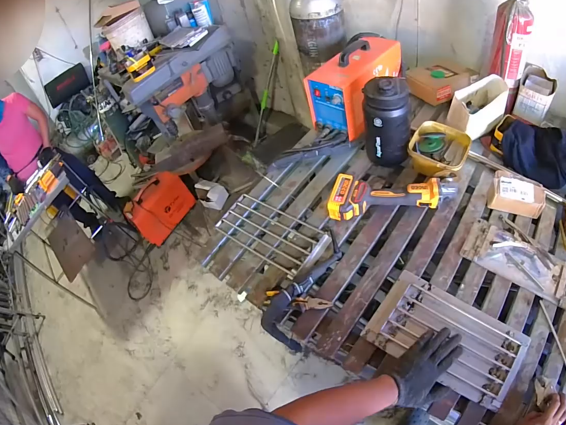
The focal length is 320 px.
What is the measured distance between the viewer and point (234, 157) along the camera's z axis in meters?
2.143

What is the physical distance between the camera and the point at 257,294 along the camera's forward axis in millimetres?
807

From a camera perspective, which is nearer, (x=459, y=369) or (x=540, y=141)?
(x=459, y=369)

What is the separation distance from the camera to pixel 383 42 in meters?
0.973

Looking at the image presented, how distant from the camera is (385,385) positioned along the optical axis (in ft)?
1.721

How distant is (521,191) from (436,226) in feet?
0.912

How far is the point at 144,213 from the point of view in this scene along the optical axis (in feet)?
6.623

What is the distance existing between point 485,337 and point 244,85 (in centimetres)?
206.1

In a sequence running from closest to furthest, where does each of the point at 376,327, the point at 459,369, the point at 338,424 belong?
the point at 338,424, the point at 459,369, the point at 376,327

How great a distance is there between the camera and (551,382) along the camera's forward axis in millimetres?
452

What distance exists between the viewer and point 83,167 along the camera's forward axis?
2.133m

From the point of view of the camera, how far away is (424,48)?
1214 mm

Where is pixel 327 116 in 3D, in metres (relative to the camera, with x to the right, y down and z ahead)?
(0.142, -0.326, 1.031)

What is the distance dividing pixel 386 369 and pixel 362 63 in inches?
35.00

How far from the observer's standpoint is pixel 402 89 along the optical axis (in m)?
0.760

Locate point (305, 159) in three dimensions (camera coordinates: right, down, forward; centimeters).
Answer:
(7.3, -17.4, 103.0)

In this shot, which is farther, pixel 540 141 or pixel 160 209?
pixel 160 209

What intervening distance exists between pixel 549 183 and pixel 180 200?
6.797 ft

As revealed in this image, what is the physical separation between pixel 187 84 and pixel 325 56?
27.98 inches

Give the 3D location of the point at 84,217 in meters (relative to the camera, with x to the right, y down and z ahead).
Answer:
(-1.852, 0.032, 2.517)

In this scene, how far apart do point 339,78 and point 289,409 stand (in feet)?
2.863

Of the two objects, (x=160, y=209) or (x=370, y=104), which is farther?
(x=160, y=209)

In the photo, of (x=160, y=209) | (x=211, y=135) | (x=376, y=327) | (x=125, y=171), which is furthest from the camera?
(x=125, y=171)
